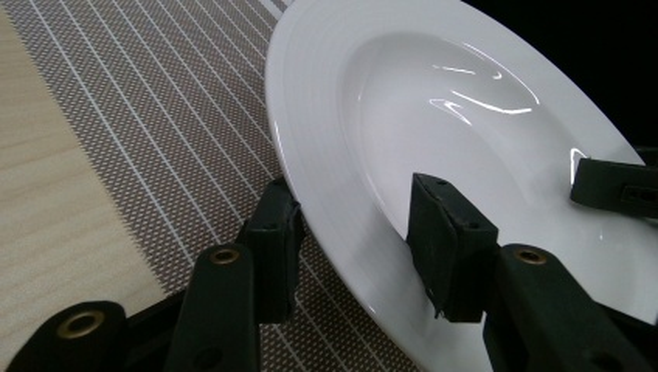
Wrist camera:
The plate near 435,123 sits 18.2 centimetres from the camera.
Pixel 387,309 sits 8.4 centimetres from the camera.
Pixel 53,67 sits 15.5 centimetres from the camera.
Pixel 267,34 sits 23.7 centimetres from the camera.
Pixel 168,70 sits 18.1 centimetres from the camera.
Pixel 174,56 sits 18.9 centimetres from the camera.
